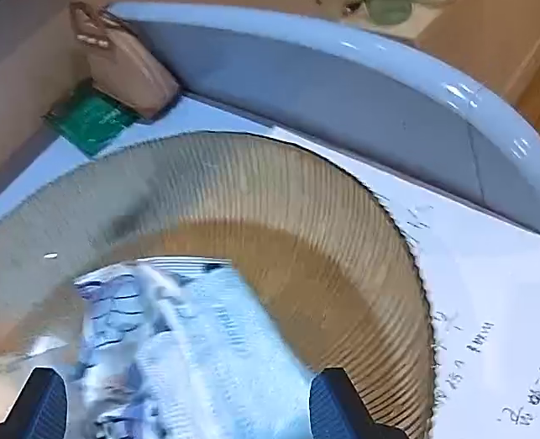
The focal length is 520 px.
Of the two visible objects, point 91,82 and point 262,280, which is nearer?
point 262,280

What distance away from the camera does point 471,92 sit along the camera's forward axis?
23.3 centimetres

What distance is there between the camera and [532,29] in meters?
1.259

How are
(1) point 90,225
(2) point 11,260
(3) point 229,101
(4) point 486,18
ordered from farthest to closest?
(4) point 486,18, (3) point 229,101, (1) point 90,225, (2) point 11,260

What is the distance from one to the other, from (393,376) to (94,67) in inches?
14.75

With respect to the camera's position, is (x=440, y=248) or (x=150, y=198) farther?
(x=150, y=198)

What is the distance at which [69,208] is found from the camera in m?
0.296

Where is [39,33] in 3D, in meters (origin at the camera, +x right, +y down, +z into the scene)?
(-0.228, -0.195, 0.471)

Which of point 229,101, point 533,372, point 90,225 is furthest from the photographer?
point 229,101

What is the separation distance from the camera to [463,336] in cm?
22.1

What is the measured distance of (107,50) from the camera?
39.8 centimetres

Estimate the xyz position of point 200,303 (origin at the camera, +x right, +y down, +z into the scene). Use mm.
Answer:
(-28, 33, 205)

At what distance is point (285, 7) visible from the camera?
677 mm

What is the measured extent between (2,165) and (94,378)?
14.86 inches

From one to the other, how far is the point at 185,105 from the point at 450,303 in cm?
27.8

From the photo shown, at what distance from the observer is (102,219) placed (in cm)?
30.9

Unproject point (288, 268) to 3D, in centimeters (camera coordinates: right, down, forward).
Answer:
(1.0, 2.6, 27.3)

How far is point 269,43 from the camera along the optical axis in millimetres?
304

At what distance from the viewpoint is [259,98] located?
0.364 metres

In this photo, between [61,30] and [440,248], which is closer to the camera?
[440,248]

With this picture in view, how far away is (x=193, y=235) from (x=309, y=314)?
0.094 m

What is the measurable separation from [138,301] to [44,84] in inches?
14.35

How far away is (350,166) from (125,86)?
8.33 inches
